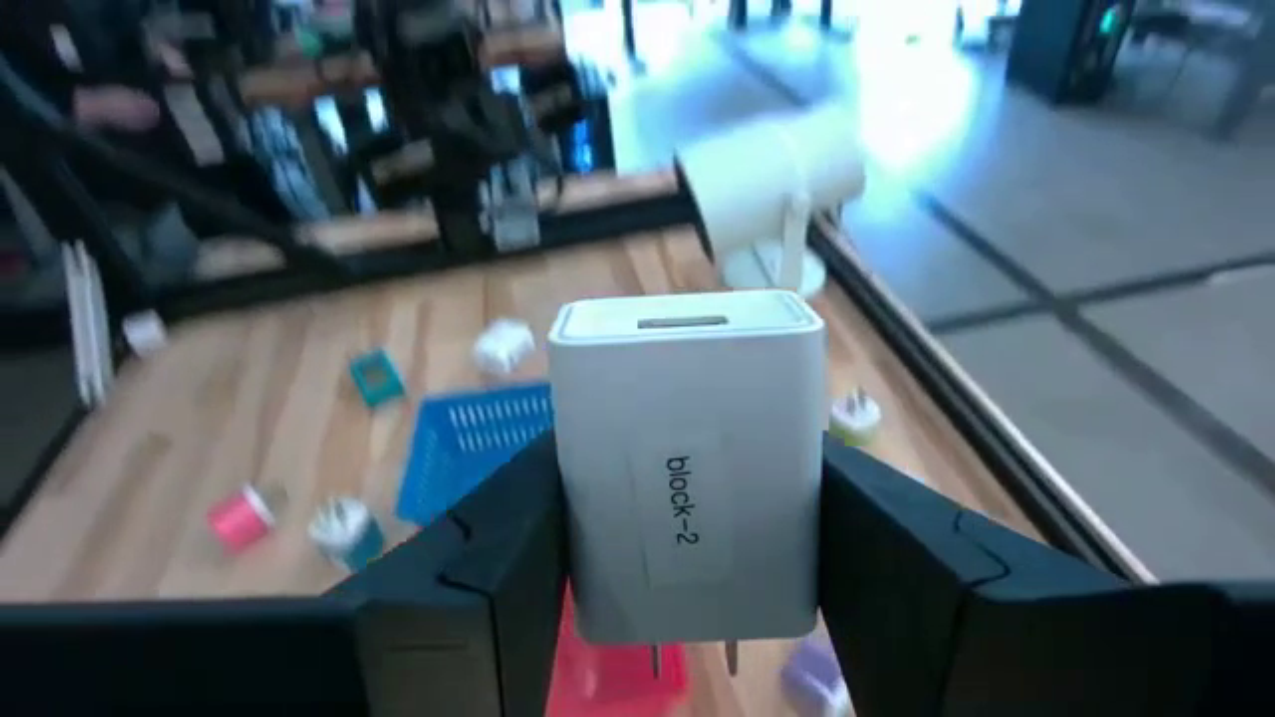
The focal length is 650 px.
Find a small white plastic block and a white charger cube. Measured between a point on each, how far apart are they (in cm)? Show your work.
Small white plastic block: at (507, 341), depth ≈ 58.5 cm
White charger cube: at (688, 369), depth ≈ 8.4 cm
Gap across the image ≈ 12.1 cm
Depth gap = 58.5 - 8.4 = 50.1 cm
Straight-line distance = sqrt(gap across the image^2 + depth gap^2) = sqrt(12.1^2 + 50.1^2) = 51.5 cm
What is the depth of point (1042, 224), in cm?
217.7
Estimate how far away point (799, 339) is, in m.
0.08
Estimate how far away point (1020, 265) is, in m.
2.02
